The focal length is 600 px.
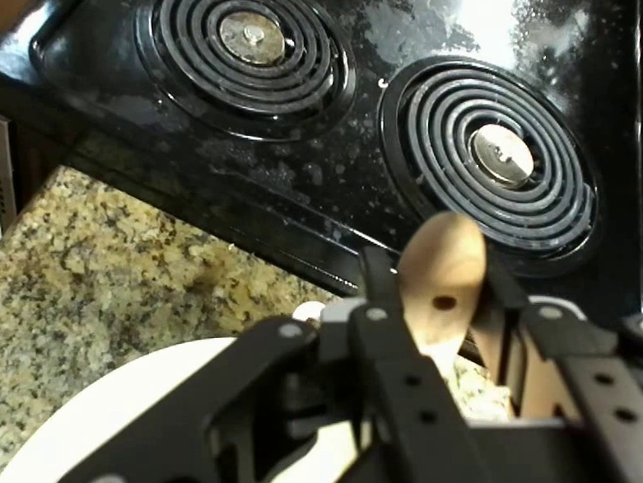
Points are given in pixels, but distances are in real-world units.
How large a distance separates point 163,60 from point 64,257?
6.35 inches

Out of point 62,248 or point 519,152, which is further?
point 519,152

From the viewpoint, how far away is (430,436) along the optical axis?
0.084 meters

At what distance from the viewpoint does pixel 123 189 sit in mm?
450

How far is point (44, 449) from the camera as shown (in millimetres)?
269

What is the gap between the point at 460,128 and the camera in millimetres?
524

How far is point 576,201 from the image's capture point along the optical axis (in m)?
0.533

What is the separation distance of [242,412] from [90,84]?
0.382m

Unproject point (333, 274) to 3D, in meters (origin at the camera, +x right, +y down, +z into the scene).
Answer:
(0.009, 0.025, 0.461)

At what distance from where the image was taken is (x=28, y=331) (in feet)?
1.269

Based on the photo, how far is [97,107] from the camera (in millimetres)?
408

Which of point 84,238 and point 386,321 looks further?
point 84,238

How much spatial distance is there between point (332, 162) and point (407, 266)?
316 mm

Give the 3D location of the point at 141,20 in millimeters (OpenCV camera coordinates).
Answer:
(-138, -169, 461)

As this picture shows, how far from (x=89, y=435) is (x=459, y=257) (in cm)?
21.8

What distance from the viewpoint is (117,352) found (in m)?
0.401

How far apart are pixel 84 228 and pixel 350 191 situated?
0.196 metres

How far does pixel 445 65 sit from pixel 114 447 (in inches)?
21.22

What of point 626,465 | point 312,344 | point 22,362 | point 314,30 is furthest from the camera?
point 314,30

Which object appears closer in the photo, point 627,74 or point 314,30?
point 314,30

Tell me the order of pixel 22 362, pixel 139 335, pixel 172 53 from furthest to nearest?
pixel 172 53, pixel 139 335, pixel 22 362

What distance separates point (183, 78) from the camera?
44.7 cm

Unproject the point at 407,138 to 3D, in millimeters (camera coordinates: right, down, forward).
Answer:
(71, -86, 501)
